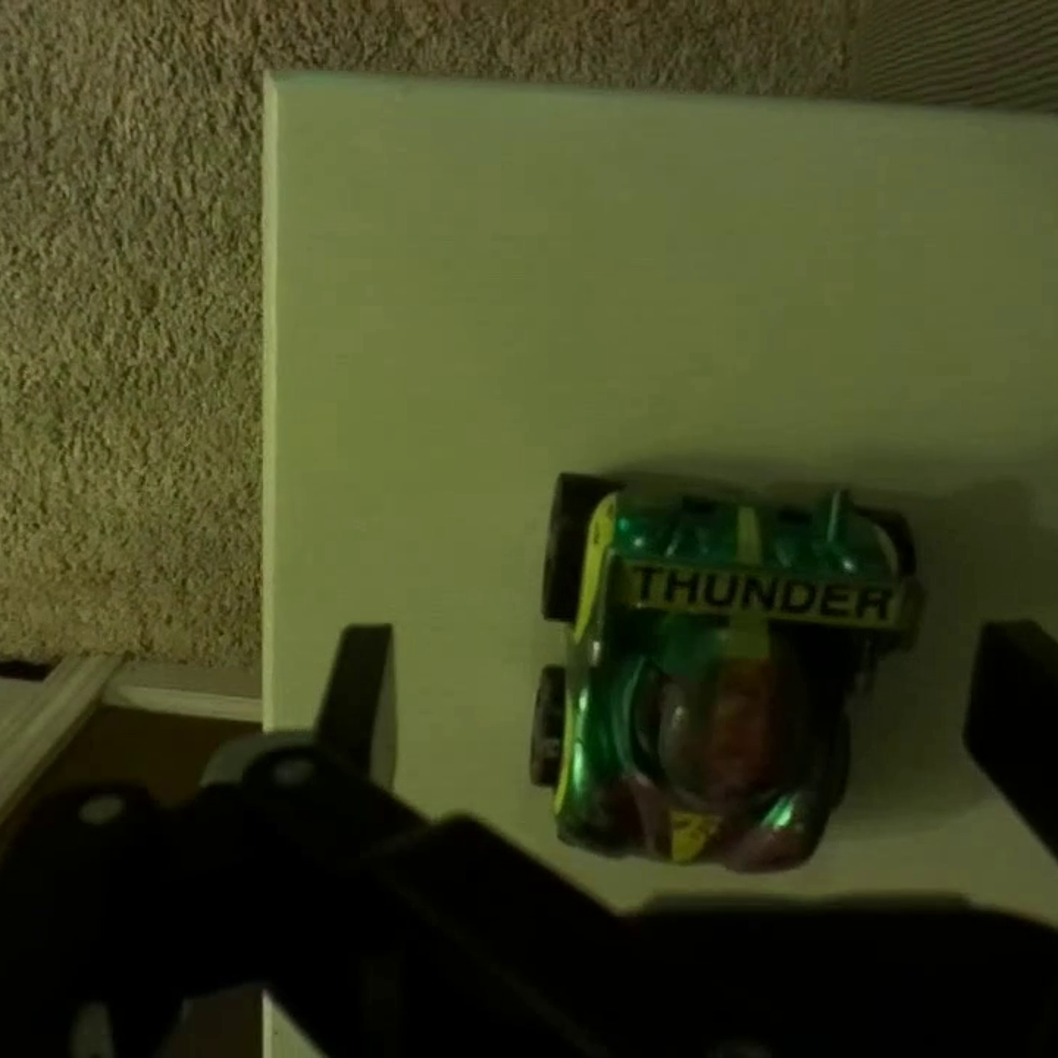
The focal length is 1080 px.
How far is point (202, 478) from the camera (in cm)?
100.4
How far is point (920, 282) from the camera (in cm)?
19.9
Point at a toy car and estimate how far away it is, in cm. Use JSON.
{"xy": [735, 604], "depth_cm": 17.0}
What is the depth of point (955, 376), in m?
0.204
